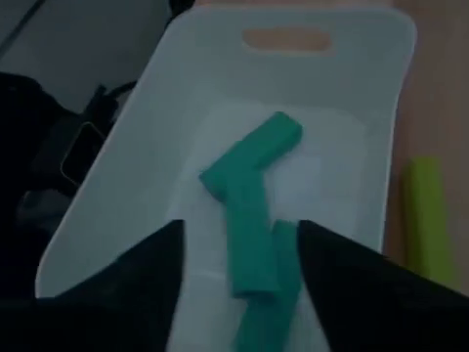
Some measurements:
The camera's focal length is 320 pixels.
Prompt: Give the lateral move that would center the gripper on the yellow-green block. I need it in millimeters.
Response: 105 millimeters to the right

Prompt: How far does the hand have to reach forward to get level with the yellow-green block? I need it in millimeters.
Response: 55 millimeters

